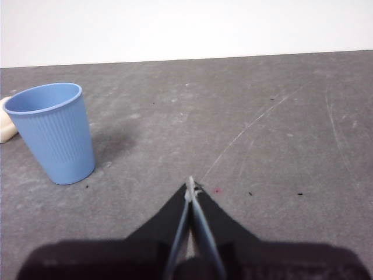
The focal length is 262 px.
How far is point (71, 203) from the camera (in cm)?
30.4
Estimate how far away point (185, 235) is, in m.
0.11
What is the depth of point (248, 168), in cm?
33.0
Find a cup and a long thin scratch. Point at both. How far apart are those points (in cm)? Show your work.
Cup: at (52, 131), depth ≈ 25.6 cm
Long thin scratch: at (237, 137), depth ≈ 39.0 cm
Difference across the image ≈ 20.5 cm
Depth difference = 39.0 − 25.6 = 13.4 cm
Straight-line distance = √(difference across the image² + depth difference²) = √(20.5² + 13.4²) = 24.5 cm
